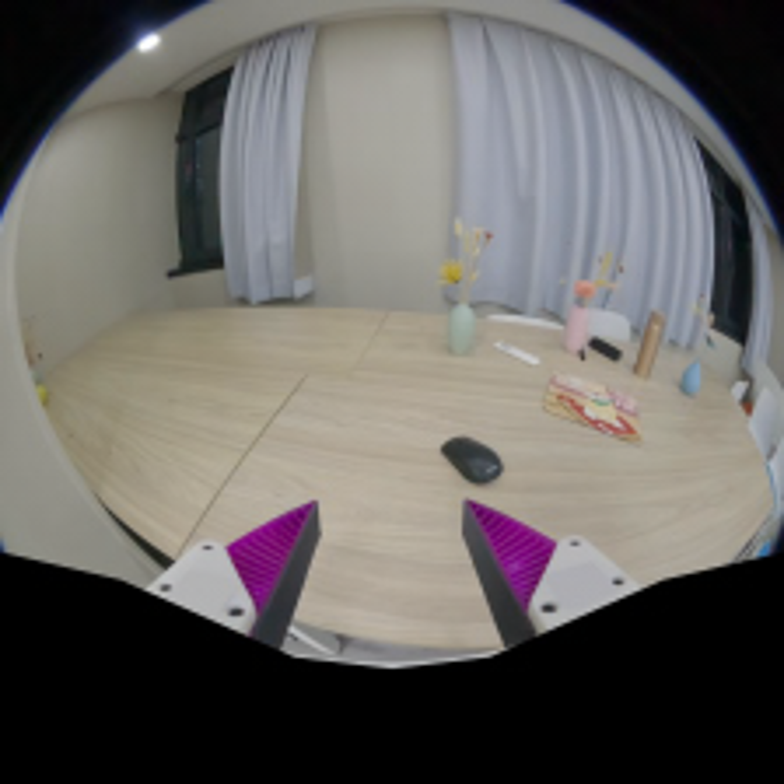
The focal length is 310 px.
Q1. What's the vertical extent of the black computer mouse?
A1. It stands 1.2 inches high.

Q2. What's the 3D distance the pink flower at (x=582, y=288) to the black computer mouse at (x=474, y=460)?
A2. It's about 23.9 inches.

